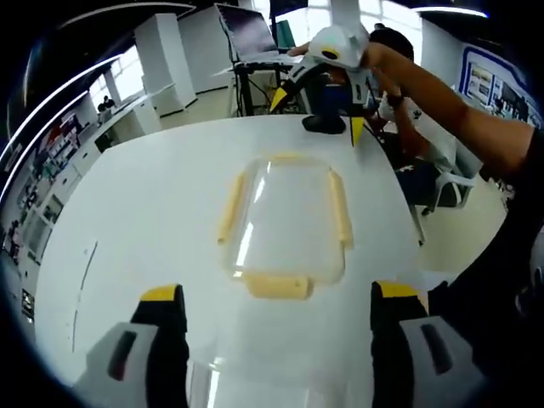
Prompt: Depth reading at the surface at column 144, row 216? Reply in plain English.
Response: Along the camera's viewing axis, the surface at column 144, row 216 is 10.4 inches out.

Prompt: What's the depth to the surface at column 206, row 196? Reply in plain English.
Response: The image puts the surface at column 206, row 196 at a depth of 10.9 inches.

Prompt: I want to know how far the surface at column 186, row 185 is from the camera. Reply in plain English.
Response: From the look of it, the surface at column 186, row 185 is 11.9 inches from the camera.

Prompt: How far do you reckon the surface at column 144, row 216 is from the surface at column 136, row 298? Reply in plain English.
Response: The vector from the surface at column 144, row 216 to the surface at column 136, row 298 has a length of 6.1 inches.

